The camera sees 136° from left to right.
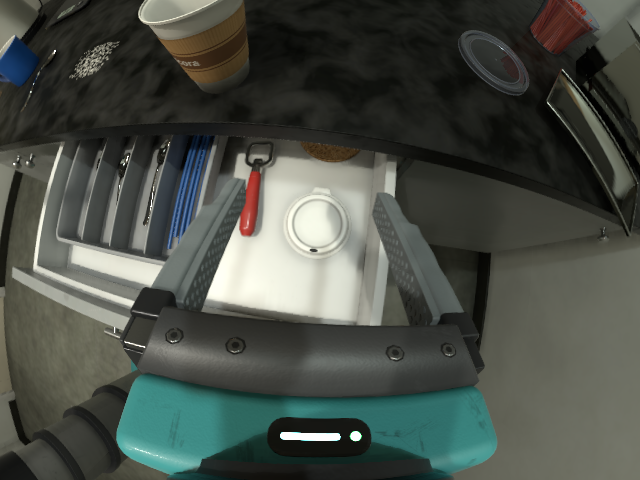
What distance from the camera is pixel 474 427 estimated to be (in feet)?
0.135

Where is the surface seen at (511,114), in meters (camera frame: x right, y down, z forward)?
(0.226, -0.148, 0.239)

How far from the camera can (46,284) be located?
0.230 metres

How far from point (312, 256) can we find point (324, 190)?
8.9 centimetres

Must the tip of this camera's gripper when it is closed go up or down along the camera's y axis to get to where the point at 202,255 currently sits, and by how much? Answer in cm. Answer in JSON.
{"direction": "down", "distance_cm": 3.3}

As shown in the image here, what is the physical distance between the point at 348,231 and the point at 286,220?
82 mm

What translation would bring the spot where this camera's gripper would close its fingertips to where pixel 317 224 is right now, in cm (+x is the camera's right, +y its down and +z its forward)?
(0.2, 0.7, 17.9)

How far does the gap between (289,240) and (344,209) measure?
0.083 meters

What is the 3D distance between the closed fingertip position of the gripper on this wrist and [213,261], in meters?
0.080

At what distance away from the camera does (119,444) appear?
3.1 cm

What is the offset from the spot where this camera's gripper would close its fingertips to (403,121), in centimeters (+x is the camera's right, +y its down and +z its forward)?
(8.5, -8.5, 6.5)

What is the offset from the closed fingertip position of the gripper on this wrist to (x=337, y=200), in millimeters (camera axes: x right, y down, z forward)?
(29, -25, 189)

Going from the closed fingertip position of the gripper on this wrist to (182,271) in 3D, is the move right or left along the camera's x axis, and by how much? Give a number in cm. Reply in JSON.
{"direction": "left", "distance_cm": 4.2}

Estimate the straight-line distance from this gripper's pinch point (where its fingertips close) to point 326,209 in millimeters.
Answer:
183

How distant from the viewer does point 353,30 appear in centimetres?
24.6

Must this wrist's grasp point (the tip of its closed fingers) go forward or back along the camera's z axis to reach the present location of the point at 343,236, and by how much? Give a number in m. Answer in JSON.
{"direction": "forward", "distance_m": 0.174}

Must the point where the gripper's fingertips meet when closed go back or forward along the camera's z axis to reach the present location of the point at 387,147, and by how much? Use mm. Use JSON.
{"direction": "forward", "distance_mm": 74}

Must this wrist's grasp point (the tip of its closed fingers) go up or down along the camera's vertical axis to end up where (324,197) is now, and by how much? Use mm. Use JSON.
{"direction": "up", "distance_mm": 28}

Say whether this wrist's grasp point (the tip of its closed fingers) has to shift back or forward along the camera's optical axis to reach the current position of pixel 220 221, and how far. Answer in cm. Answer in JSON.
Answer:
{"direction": "back", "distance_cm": 5.1}

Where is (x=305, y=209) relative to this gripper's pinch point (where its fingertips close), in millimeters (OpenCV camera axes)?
(-13, -12, 181)
